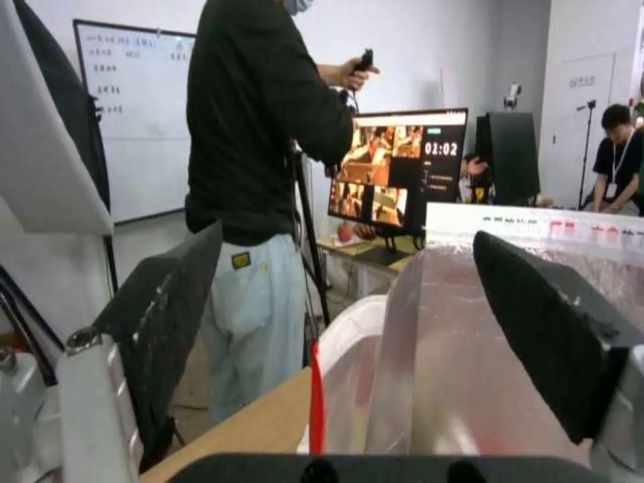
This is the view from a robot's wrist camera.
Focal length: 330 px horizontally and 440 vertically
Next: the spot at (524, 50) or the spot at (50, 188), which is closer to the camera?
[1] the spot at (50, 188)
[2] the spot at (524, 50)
[1] the spot at (50, 188)
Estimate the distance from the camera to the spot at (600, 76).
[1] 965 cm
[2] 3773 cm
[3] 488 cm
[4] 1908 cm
[3] 488 cm
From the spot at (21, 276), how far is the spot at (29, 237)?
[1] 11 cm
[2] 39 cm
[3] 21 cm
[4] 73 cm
[3] 21 cm
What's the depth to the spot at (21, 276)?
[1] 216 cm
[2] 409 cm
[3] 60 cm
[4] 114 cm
[1] 216 cm
